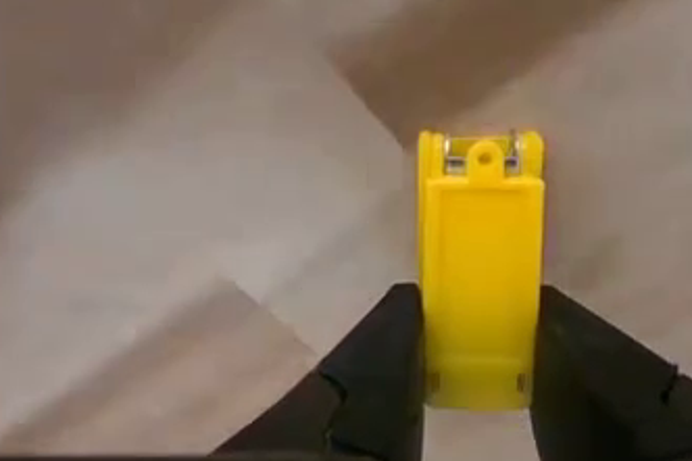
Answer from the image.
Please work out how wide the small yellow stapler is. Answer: The true width of the small yellow stapler is 1.7 cm.
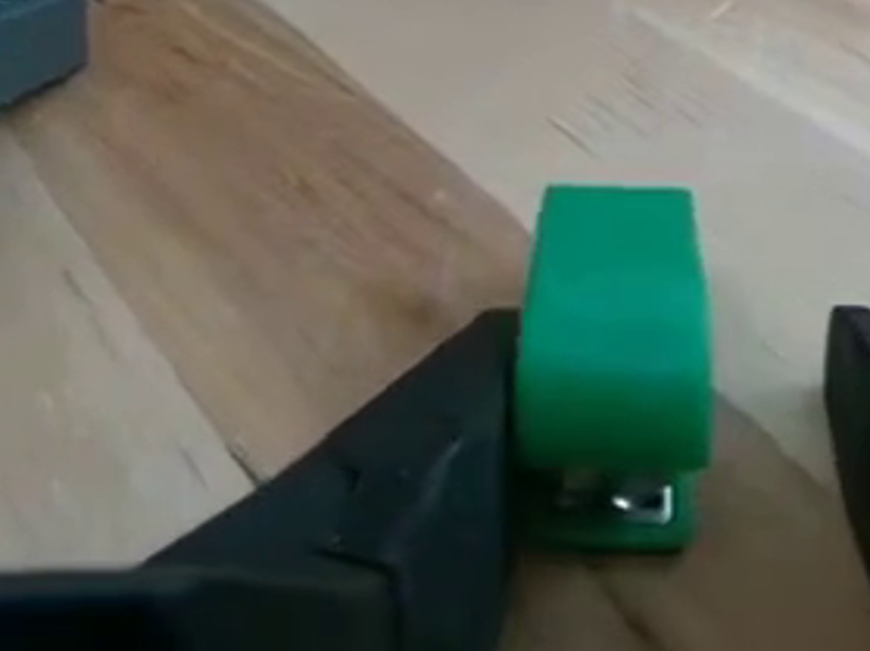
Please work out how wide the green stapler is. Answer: The true width of the green stapler is 1.7 cm.
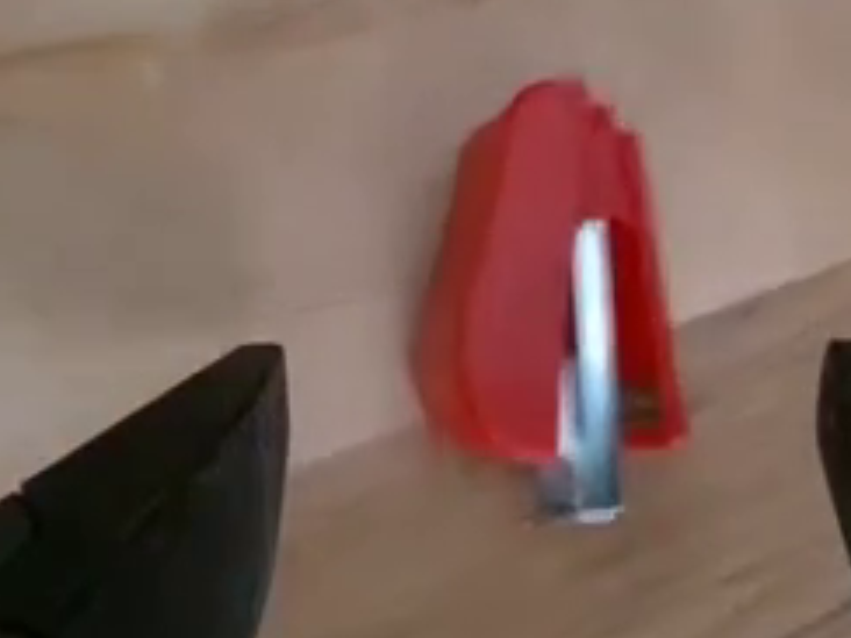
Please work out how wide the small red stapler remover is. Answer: The true width of the small red stapler remover is 2.7 cm.
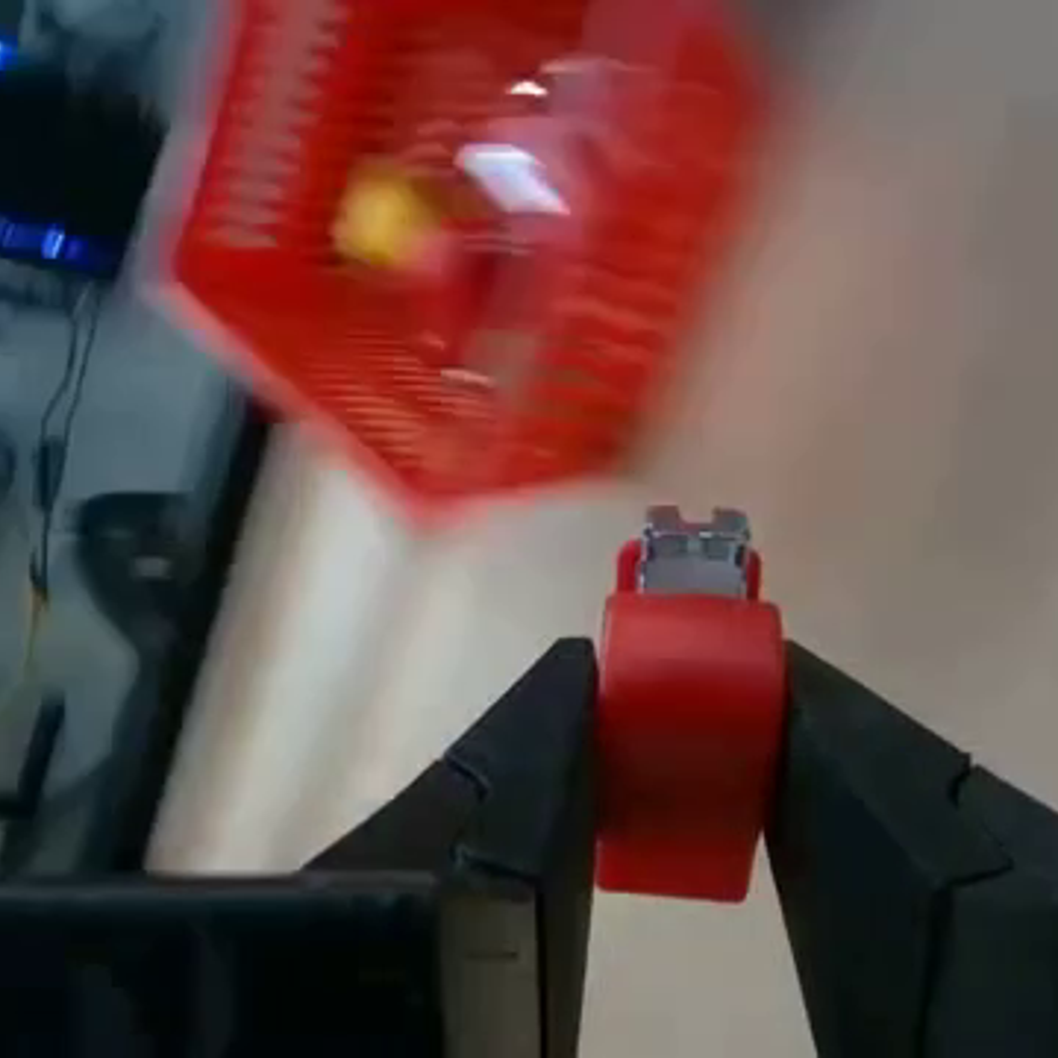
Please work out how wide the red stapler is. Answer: The true width of the red stapler is 1.7 cm.
